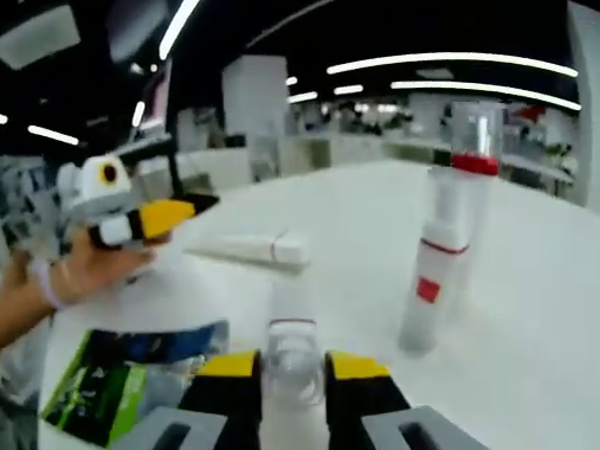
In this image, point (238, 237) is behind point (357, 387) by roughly 0.23 m.
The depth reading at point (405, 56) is 3.24 m.
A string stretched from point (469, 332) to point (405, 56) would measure 4.53 m.
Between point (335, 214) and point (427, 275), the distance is 0.29 m.
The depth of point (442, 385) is 0.12 m.
